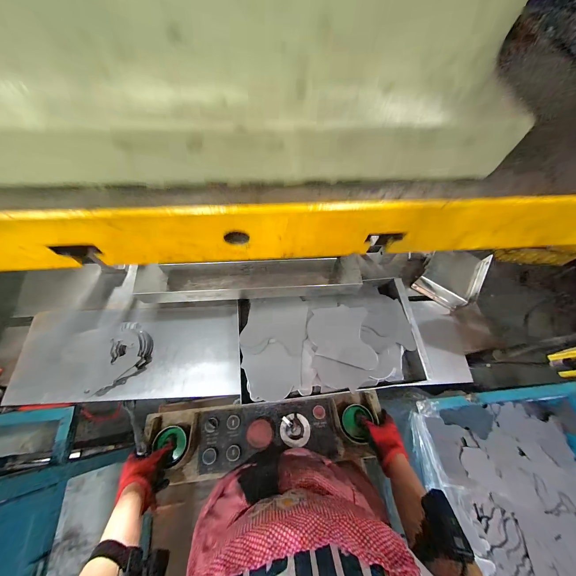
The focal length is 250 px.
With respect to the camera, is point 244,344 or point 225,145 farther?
point 244,344

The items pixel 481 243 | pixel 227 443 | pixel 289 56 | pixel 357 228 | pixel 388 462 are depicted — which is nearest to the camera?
pixel 289 56

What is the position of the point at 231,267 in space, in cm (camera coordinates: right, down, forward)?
(-10.6, -3.9, 47.4)

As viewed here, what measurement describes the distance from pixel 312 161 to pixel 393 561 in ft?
1.069

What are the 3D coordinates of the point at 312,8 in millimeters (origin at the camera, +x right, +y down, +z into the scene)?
(14, -154, 139)

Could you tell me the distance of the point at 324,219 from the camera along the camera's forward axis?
226 mm

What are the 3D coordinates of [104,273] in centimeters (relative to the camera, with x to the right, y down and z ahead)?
(-48.3, -3.9, 66.3)

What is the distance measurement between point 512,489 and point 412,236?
1.235 metres

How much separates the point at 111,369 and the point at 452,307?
814 mm

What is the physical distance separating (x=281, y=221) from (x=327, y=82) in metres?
0.102

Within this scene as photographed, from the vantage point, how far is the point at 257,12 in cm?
14.0

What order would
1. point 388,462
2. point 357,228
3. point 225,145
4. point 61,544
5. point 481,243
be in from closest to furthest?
point 225,145, point 357,228, point 481,243, point 388,462, point 61,544

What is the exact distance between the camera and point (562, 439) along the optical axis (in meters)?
1.034

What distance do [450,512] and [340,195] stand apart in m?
0.442

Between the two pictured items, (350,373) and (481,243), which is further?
(350,373)

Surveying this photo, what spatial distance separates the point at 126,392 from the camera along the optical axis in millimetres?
541

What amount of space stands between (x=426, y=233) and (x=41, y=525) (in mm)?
973

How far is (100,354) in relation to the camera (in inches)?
20.89

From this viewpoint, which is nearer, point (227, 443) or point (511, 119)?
point (511, 119)

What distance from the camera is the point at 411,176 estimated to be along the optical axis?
0.220 metres

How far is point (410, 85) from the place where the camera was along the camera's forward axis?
0.173 m

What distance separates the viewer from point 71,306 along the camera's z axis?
0.615 meters

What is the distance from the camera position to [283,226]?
0.232m
